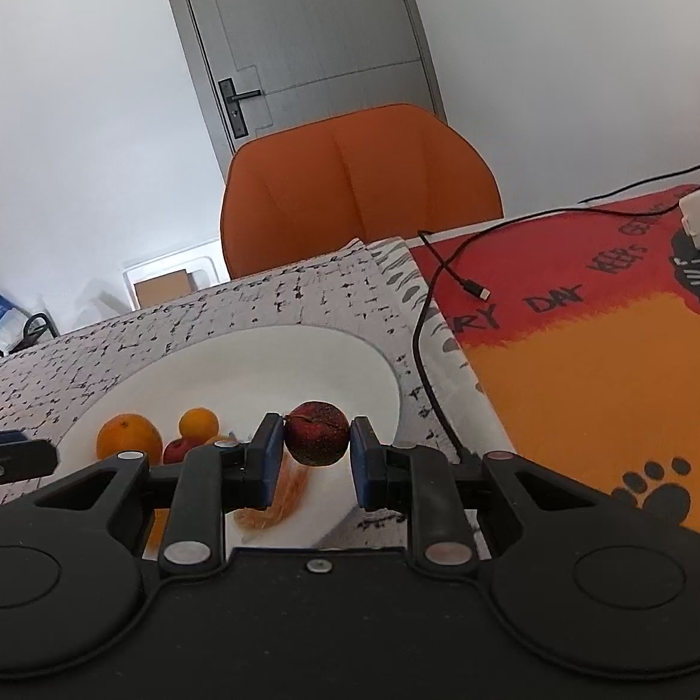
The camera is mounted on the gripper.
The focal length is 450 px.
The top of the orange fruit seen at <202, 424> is 3 cm above the tabletop.
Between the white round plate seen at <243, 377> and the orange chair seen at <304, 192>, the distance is 52 cm.
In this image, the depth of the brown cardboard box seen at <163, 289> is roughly 174 cm.
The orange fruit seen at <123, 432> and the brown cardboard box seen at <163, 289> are 161 cm apart.
